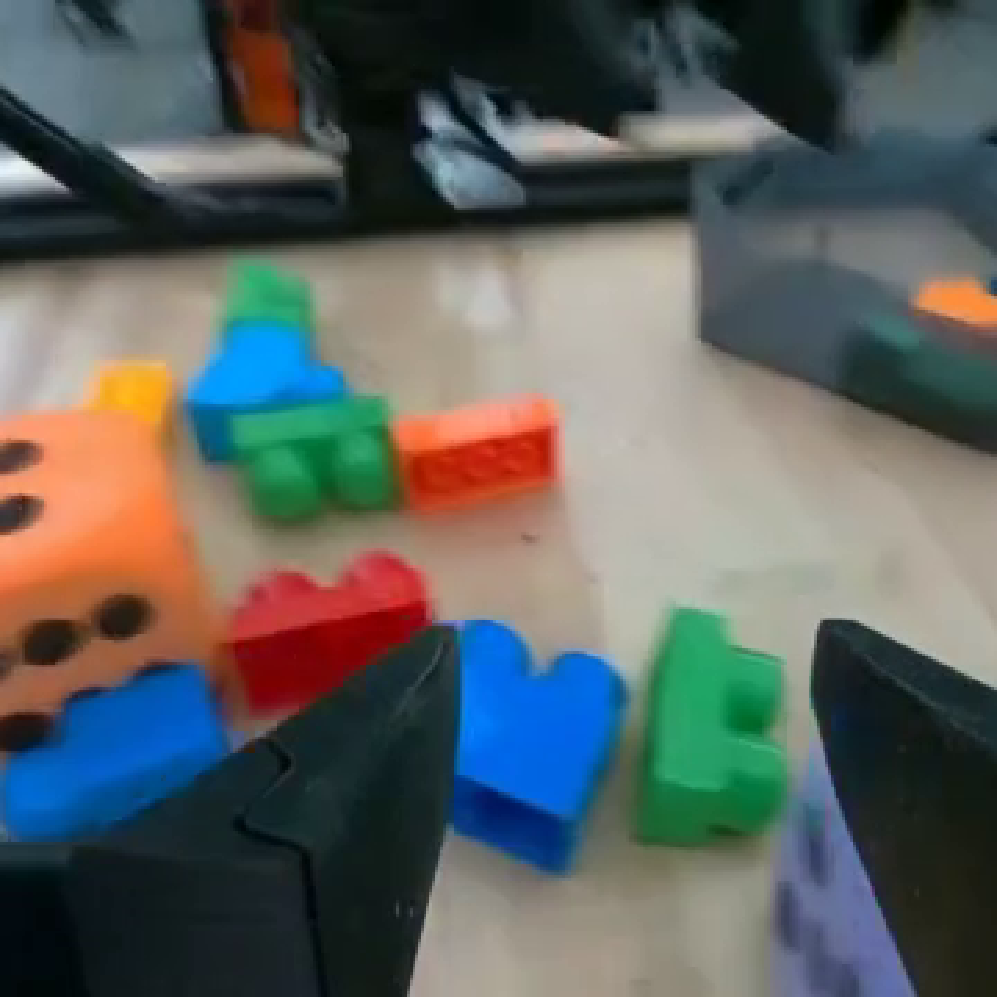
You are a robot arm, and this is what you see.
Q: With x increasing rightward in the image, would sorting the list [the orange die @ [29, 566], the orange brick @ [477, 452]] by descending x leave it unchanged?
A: no
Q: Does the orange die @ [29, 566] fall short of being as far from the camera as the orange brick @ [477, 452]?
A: yes
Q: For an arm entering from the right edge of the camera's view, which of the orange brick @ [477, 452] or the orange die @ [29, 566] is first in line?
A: the orange brick
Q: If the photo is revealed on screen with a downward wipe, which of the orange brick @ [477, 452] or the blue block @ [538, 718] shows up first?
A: the orange brick
